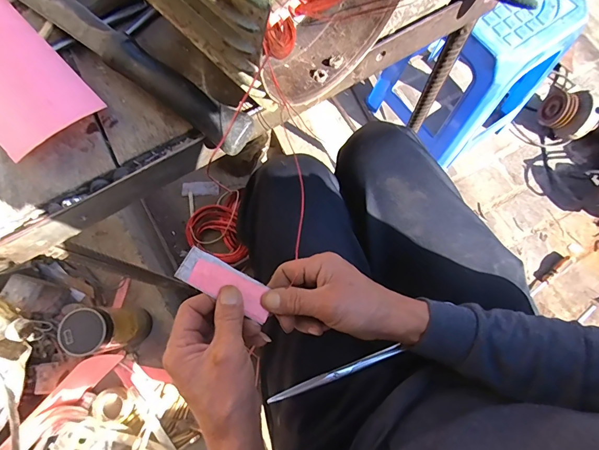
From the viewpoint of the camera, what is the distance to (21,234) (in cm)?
29.1

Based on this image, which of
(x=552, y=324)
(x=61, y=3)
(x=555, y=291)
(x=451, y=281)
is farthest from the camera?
(x=555, y=291)

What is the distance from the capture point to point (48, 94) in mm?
298

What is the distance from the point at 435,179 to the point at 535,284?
835 millimetres

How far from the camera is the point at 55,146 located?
12.07 inches

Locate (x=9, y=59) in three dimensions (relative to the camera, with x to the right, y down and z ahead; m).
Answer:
(-0.240, -0.137, 0.299)

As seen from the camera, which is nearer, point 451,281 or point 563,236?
point 451,281

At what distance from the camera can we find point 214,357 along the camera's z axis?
293mm

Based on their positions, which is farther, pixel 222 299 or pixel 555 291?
pixel 555 291

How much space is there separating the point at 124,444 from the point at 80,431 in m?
0.081

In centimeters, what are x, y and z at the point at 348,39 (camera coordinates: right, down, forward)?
(4.3, -16.2, 31.6)

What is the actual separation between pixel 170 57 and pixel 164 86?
6.3 cm

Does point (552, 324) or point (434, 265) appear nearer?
point (552, 324)

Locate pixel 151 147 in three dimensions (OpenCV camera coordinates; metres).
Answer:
(-0.126, -0.066, 0.308)

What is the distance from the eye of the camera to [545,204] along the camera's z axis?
1.139 m

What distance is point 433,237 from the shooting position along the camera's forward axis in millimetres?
445

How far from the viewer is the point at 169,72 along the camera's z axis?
11.57 inches

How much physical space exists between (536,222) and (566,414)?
97.9cm

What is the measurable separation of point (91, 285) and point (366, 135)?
1.838 ft

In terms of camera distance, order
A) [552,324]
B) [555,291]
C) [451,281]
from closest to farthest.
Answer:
1. [552,324]
2. [451,281]
3. [555,291]

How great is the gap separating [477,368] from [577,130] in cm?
110.8

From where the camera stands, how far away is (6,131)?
0.283m

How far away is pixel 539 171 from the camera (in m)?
1.168
